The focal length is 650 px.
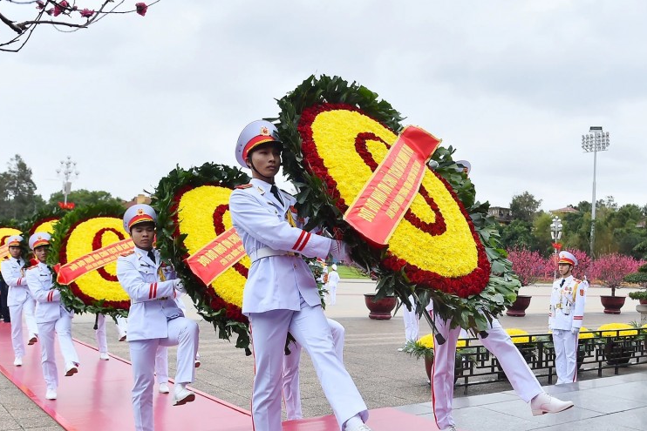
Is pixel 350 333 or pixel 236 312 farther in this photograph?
pixel 350 333

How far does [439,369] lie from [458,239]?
1.14 metres

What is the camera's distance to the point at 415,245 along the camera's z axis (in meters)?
3.82

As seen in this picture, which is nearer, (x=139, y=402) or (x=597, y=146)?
(x=139, y=402)

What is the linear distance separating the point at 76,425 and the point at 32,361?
4.67 meters

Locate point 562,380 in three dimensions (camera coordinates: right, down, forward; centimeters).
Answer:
(364, 251, 972)

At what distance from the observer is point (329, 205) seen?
12.2 feet

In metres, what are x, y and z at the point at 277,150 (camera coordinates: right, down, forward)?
(-0.28, -0.41, 4.04)

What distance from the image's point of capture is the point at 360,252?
3782mm

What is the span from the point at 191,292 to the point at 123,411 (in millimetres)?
2829

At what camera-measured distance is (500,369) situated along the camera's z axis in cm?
976

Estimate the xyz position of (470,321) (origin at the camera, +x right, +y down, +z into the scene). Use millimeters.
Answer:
(861, 622, 3762)

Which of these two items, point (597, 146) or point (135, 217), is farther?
point (597, 146)

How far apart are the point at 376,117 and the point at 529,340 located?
6814 millimetres

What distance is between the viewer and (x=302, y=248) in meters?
3.70

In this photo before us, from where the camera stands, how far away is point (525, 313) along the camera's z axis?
2438 cm

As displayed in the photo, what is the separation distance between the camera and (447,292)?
374cm

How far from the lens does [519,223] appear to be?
6994 cm

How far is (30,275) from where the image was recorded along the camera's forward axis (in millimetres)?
8587

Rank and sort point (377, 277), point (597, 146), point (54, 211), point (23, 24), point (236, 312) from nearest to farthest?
point (23, 24)
point (377, 277)
point (236, 312)
point (54, 211)
point (597, 146)

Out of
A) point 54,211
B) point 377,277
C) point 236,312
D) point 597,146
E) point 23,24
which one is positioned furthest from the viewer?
point 597,146

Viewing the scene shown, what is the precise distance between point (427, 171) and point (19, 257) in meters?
9.39

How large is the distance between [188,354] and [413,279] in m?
2.84
